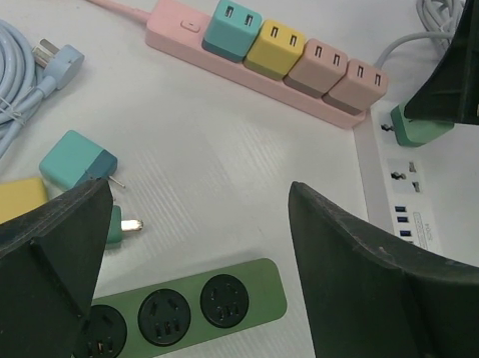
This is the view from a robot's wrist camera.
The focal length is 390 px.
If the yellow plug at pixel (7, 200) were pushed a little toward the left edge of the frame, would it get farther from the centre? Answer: Yes.
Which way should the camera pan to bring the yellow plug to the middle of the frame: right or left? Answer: Left.
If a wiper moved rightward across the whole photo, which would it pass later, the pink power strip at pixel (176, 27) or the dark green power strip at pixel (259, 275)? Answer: The dark green power strip.
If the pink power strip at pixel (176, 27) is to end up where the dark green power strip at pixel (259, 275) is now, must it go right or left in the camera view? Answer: Right.
